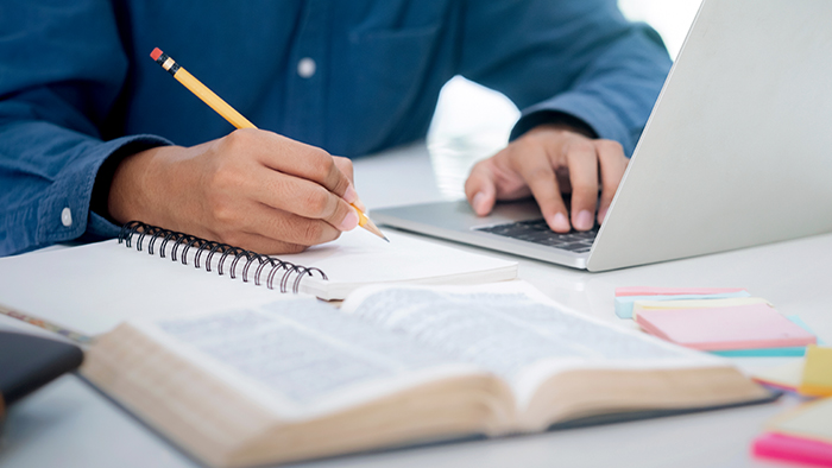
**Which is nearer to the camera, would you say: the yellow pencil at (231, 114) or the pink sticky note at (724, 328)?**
The yellow pencil at (231, 114) and the pink sticky note at (724, 328) differ in depth, and the closer of them is the pink sticky note.

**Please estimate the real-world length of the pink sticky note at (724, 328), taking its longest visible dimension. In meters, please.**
At its longest, the pink sticky note at (724, 328) measures roughly 0.069 m.

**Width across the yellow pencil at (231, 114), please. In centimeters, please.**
The physical width of the yellow pencil at (231, 114) comes out to 0.6 cm.

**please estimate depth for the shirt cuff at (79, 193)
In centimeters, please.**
The estimated depth of the shirt cuff at (79, 193) from the camera is 52.0 cm.

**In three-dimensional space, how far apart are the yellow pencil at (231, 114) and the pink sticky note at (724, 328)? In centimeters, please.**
A straight line from the yellow pencil at (231, 114) to the pink sticky note at (724, 328) would be 28.2 cm long.

